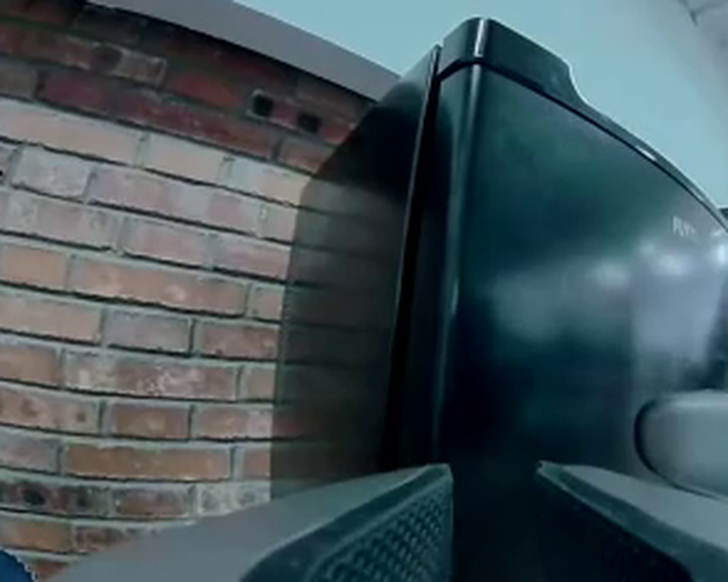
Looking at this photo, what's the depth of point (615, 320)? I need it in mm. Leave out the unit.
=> 182
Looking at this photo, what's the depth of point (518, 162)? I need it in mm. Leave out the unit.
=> 158
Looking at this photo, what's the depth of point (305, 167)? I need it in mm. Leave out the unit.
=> 602
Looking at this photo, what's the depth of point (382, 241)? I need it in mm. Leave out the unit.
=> 211
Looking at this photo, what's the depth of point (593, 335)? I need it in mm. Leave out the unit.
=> 175
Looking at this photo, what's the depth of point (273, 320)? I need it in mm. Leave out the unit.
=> 583
